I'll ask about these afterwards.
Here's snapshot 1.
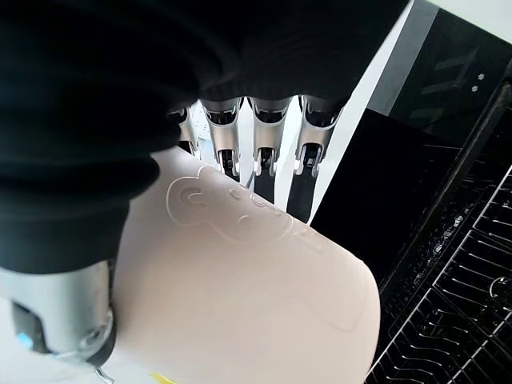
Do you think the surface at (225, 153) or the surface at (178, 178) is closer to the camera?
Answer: The surface at (178, 178).
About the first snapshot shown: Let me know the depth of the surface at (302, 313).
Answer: 8.5 cm.
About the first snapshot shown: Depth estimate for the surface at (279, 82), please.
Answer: 7.6 cm.
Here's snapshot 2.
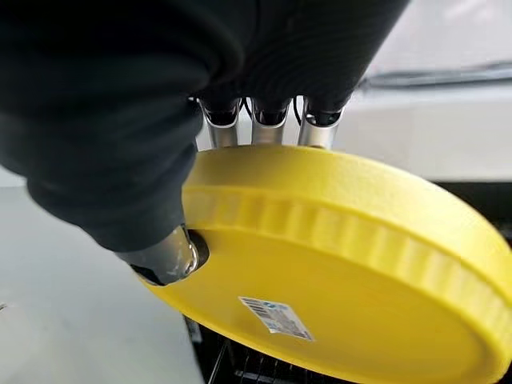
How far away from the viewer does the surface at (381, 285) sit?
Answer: 12.1 cm.
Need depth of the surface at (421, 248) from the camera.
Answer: 8.2 cm.
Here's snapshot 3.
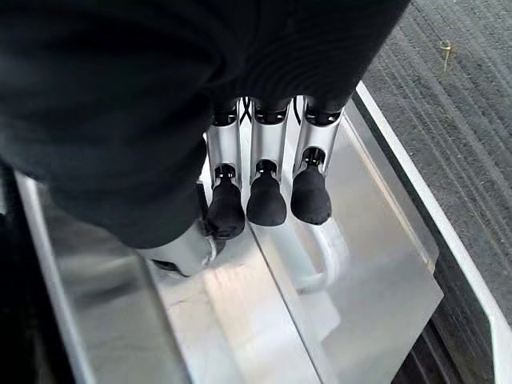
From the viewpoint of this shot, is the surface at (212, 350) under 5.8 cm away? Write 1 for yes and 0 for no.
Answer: 0
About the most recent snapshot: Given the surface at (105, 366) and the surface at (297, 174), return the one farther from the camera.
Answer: The surface at (297, 174).
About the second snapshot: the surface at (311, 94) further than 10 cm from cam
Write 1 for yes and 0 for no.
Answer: 0
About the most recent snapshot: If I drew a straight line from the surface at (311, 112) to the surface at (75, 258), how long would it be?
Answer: 12.3 cm.
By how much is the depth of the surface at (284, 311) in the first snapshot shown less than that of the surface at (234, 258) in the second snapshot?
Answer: 6.3 cm.
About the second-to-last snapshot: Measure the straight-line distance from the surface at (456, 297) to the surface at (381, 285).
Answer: 3.8 cm.
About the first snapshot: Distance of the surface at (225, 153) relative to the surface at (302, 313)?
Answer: 10.2 cm.
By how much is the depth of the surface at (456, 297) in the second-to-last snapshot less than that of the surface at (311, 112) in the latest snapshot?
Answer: 3.9 cm.
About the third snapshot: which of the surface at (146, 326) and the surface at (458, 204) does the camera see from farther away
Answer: The surface at (458, 204).
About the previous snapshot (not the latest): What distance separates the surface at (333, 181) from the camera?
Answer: 8.7 cm.
